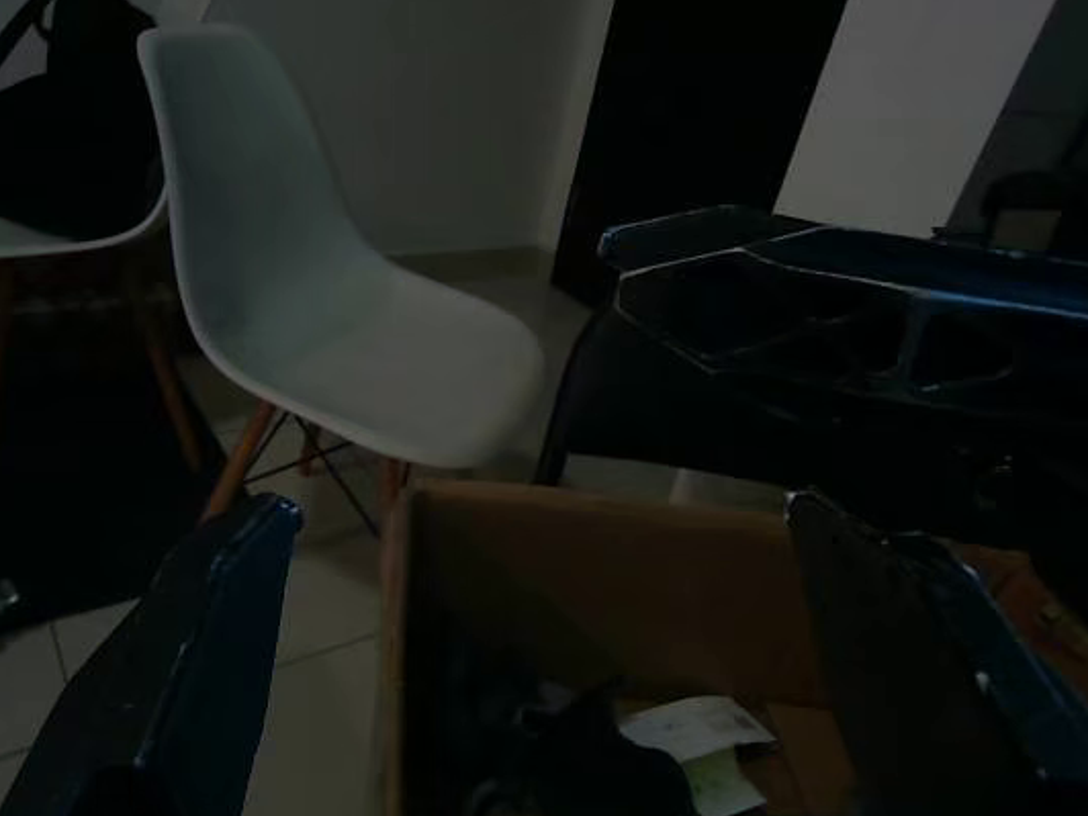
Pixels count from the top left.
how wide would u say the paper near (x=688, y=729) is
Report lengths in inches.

1.7 in.

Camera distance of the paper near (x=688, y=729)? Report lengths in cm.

61.1 cm.

